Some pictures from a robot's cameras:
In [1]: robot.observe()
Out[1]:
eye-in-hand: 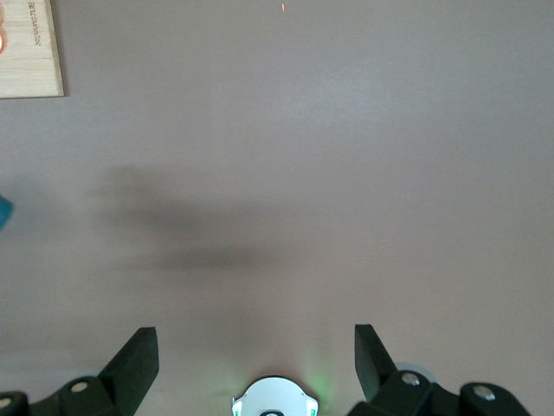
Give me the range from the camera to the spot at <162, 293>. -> 69.9 cm.
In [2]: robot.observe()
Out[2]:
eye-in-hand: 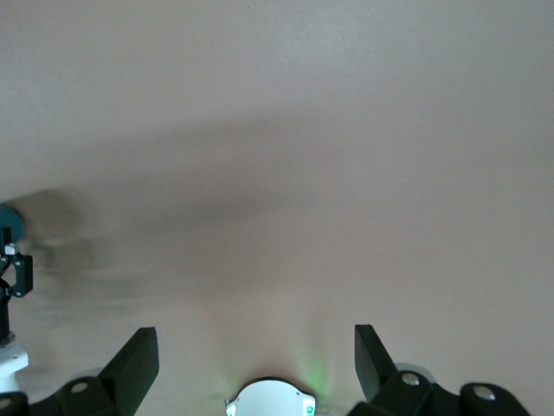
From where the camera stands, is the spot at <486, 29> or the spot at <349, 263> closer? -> The spot at <486, 29>.
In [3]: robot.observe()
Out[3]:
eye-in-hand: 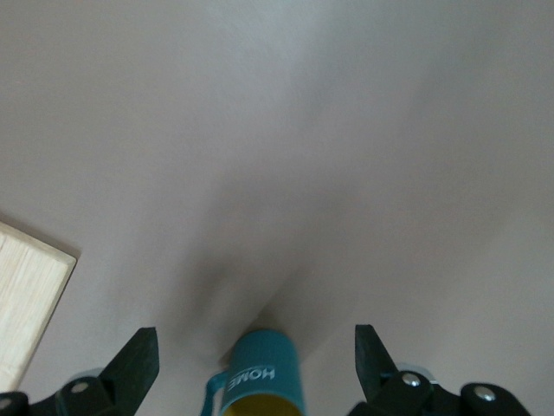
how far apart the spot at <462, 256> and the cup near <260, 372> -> 24.3 cm.
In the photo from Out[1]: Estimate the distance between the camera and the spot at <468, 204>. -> 64.4 cm.
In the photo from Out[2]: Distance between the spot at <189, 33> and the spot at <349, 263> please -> 43.6 cm.
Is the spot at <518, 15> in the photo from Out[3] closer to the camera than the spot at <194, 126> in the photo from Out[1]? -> Yes.
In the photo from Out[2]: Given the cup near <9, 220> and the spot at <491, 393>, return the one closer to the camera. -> The spot at <491, 393>.
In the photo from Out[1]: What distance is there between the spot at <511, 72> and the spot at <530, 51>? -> 4.4 cm.
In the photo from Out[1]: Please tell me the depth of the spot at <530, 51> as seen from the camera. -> 58.6 cm.
